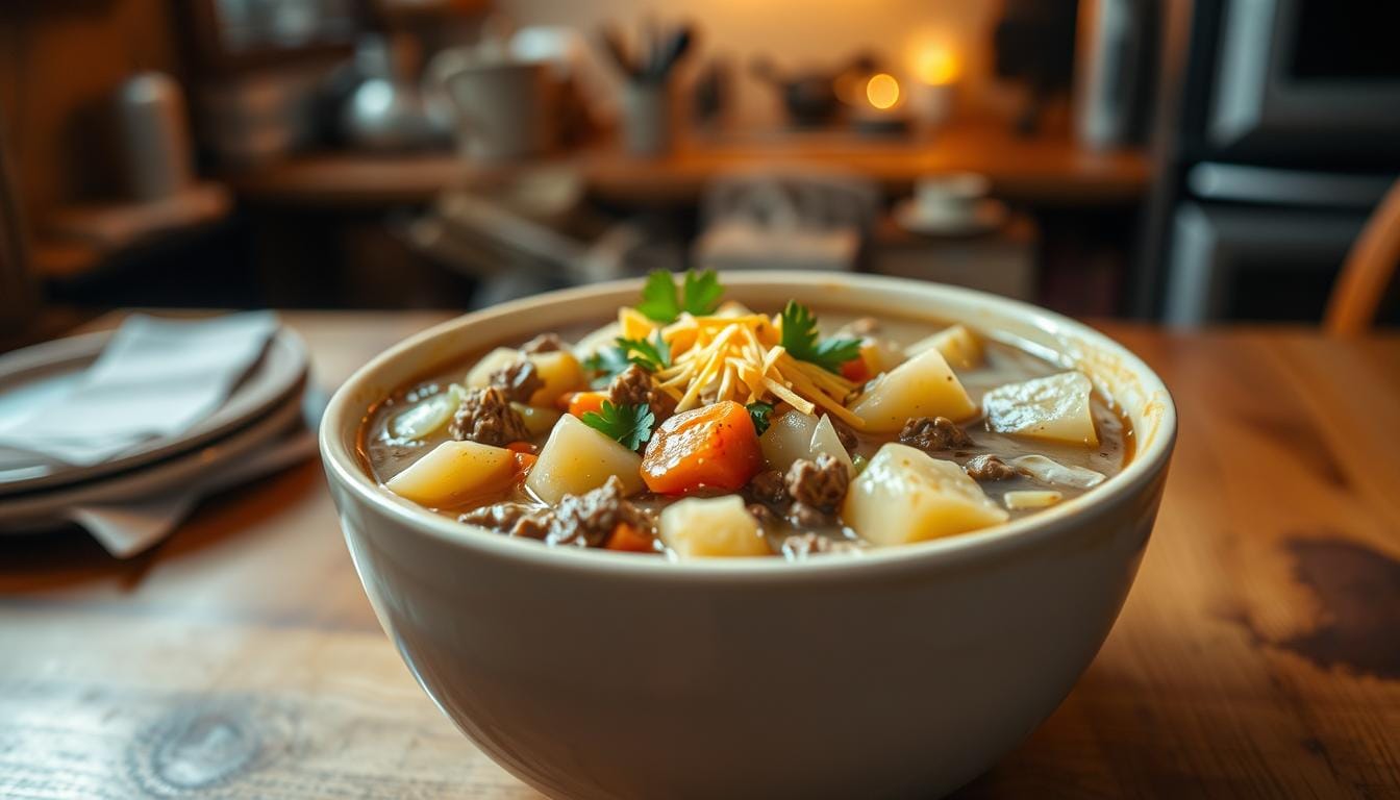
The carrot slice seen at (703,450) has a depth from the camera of 36.0 cm.
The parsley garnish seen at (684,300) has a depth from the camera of 43.1 cm.
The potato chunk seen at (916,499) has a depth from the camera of 33.4 cm.
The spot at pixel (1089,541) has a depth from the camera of 31.2 cm.
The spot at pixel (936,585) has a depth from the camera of 30.0 cm.
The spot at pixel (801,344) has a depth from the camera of 39.8 cm.
